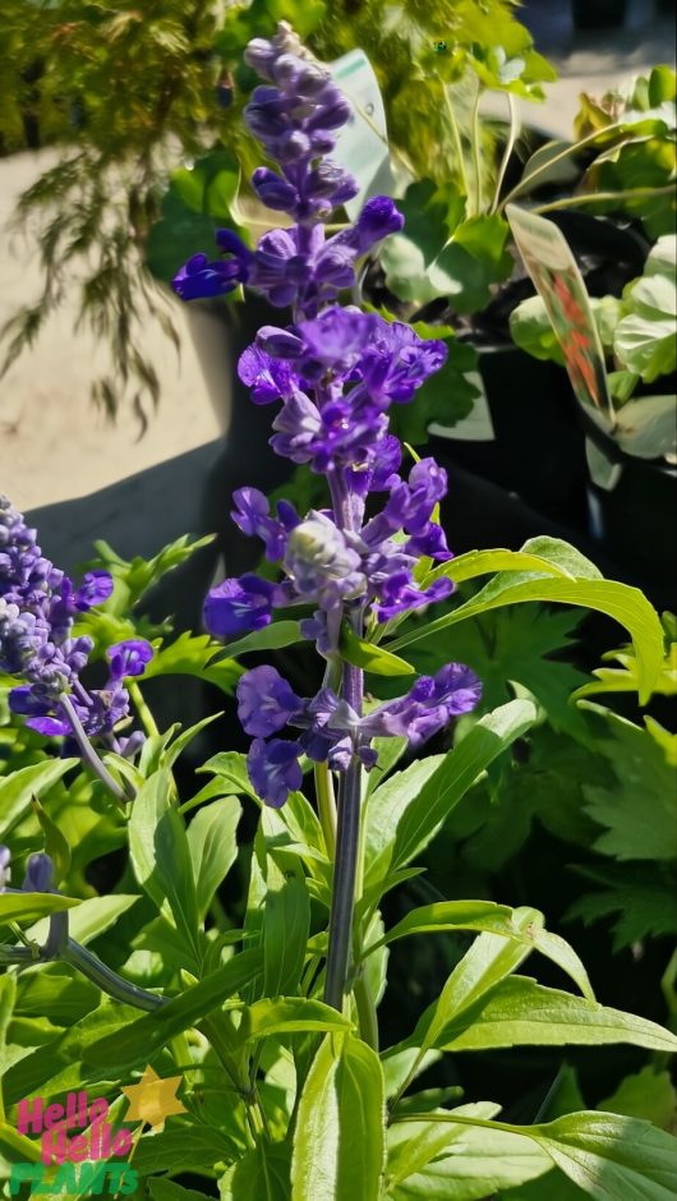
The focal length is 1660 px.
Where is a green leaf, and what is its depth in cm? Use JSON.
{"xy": [565, 594], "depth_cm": 34.2}
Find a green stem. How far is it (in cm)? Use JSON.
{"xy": [342, 883], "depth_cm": 36.2}
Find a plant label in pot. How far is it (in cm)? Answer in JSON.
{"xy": [565, 307], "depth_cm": 54.3}
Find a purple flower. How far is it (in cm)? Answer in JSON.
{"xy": [427, 705], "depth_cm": 35.4}
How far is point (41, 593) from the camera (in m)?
0.40
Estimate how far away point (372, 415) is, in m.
0.32
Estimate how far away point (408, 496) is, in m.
0.33
